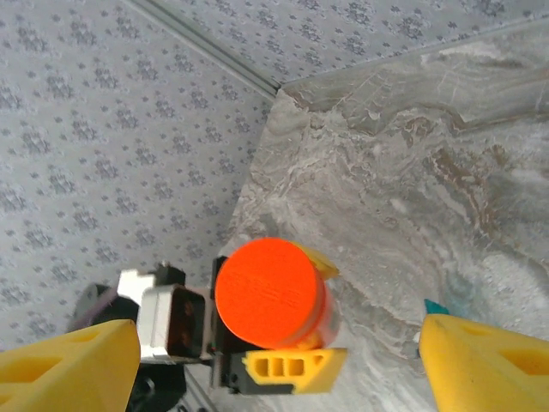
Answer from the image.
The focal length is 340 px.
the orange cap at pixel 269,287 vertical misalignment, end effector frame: down 0.03 meters
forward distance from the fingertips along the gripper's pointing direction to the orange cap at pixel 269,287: 0.05 meters
